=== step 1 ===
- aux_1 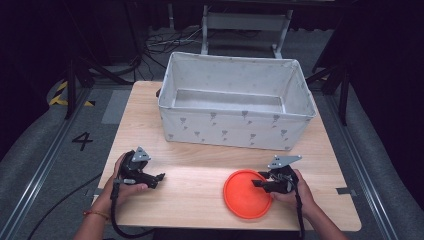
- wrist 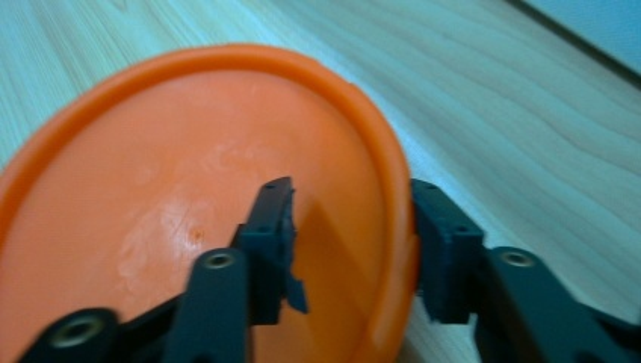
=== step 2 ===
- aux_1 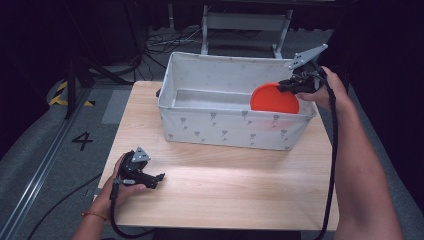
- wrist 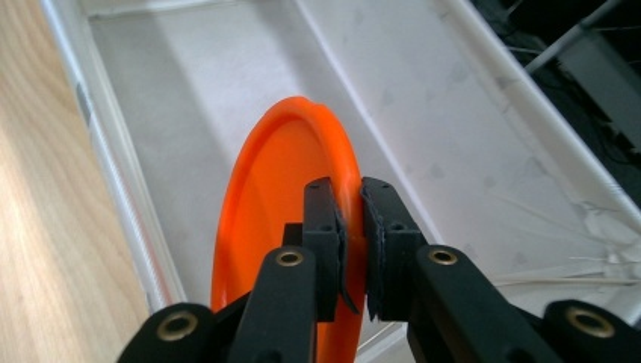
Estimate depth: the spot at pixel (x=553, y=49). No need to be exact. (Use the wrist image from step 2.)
129 centimeters

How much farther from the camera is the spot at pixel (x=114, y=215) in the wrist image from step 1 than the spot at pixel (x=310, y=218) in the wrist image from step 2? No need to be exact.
4 centimeters

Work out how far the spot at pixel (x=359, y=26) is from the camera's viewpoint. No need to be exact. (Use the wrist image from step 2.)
38 centimeters

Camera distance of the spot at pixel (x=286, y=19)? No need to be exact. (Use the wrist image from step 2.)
44 centimeters

